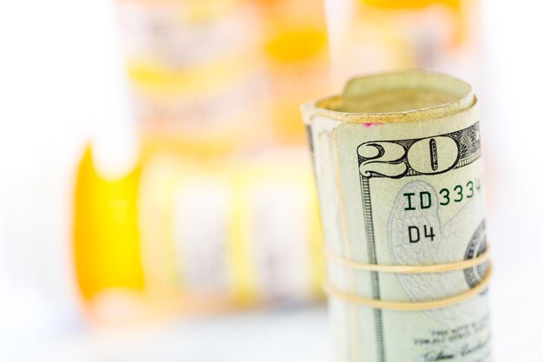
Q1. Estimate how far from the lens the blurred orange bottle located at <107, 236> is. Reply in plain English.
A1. Close to 327 mm.

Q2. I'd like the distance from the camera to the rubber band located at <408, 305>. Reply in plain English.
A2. That's 221 mm.

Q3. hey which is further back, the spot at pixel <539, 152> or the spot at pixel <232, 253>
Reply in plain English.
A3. The spot at pixel <539, 152>, by depth.

